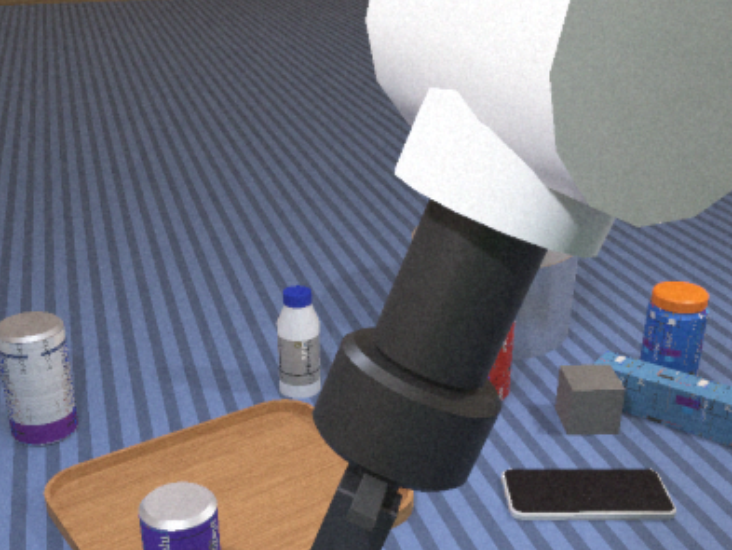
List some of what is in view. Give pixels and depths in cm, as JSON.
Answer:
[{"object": "bottle", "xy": [298, 343], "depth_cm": 101.8}, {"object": "cube", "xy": [589, 399], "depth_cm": 96.3}, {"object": "box", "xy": [703, 405], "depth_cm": 96.5}, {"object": "tray", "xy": [248, 480], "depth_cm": 89.5}]

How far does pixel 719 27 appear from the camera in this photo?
12.22 inches

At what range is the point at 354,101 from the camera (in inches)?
92.87

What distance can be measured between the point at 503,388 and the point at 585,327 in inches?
9.15

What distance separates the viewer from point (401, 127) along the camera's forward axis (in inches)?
83.77

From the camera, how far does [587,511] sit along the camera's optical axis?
84.7cm

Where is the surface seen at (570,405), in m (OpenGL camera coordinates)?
(0.204, -0.130, -0.964)

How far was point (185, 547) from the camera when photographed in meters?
0.63

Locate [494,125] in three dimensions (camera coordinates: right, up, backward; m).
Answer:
(0.042, 0.049, -0.325)

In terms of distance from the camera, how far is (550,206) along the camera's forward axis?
0.33 metres

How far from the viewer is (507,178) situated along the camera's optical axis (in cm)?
33.2

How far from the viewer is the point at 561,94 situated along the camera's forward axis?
29.2cm
